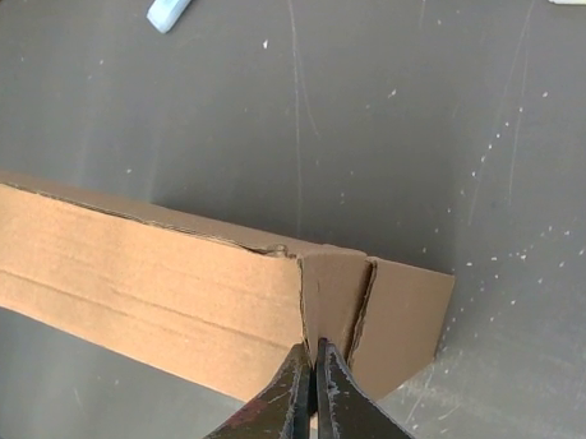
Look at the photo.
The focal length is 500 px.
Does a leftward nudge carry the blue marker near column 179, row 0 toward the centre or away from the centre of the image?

away from the centre

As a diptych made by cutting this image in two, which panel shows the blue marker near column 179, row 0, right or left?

left

